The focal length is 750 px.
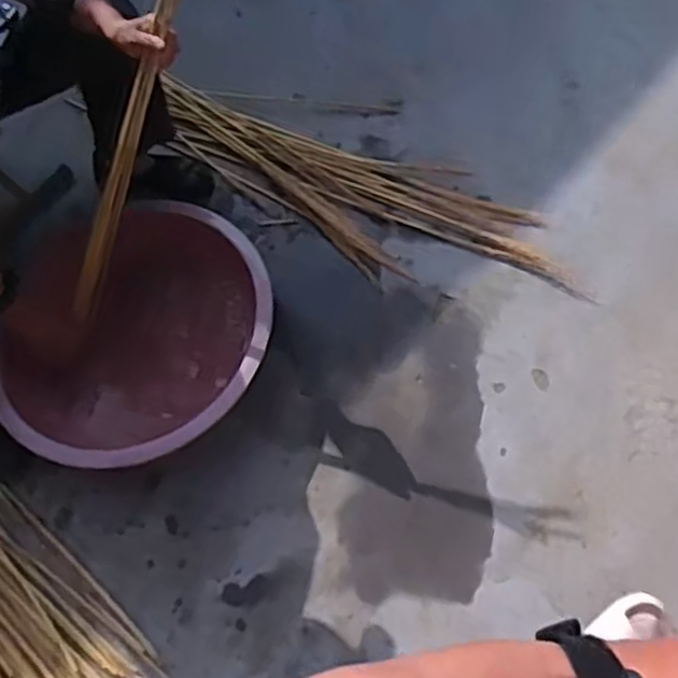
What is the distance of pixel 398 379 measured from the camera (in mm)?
1381

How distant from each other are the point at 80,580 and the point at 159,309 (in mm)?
450

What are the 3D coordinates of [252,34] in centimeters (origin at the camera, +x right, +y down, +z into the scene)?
(-20.3, -71.2, 171.6)

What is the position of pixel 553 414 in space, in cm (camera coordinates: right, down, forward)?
(37.5, 13.1, 130.2)

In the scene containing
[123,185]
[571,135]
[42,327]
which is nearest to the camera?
[123,185]

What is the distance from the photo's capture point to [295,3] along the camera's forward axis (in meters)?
1.777

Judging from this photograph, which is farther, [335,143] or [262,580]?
[335,143]

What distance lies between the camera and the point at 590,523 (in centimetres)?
123.3

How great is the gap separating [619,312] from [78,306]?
97.8 centimetres

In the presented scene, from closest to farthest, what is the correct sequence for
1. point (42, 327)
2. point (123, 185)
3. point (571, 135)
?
point (123, 185), point (42, 327), point (571, 135)

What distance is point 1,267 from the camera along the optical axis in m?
1.242

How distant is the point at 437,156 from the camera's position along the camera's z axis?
60.83 inches

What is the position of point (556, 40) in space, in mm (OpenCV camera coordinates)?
(497, -681, 1617)

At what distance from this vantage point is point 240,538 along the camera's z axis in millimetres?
1308

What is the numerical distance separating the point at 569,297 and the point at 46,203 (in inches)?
42.60

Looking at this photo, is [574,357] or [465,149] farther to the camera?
[465,149]

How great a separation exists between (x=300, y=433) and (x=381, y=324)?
0.249m

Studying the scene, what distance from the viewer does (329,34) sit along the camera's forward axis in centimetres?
173.1

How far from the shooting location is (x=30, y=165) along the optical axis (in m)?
1.536

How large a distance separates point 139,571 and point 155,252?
52.6 cm

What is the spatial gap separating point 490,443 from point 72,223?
99.4 centimetres

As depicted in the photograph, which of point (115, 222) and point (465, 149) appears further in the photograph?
point (465, 149)

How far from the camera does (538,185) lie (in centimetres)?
150.8
